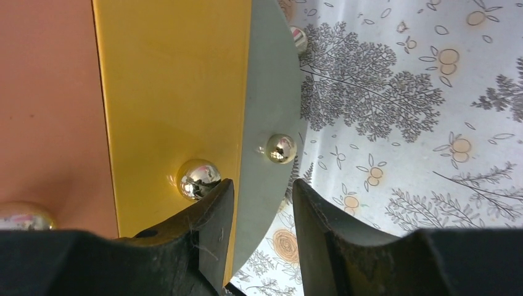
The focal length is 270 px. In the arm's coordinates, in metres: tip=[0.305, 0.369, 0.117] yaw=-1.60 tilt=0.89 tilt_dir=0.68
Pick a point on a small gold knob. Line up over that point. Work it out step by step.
Small gold knob: at (285, 151)
Spot straight below the gripper: (342, 147)
Offset right in the picture ≈ -0.018 m
Offset up in the picture ≈ 0.006 m
Picture right, in the arm's axes = (cos(yaw), sin(yaw)) = (cos(-1.60), sin(-1.60)) = (-0.029, -1.000)
Picture up, in the arm's axes = (-sin(yaw), cos(yaw)) = (1.000, -0.029)
Move = offset right × picture right + offset up × picture up = -0.018 × (-0.029, -1.000) + 0.006 × (1.000, -0.029) = (0.007, 0.018) m
New position = tip + move = (0.305, 0.369) + (0.007, 0.018) = (0.312, 0.387) m
Length of the move = √(0.007² + 0.018²) = 0.019 m
Lined up before moving (within 0.02 m)? 0.019 < 0.02, so yes
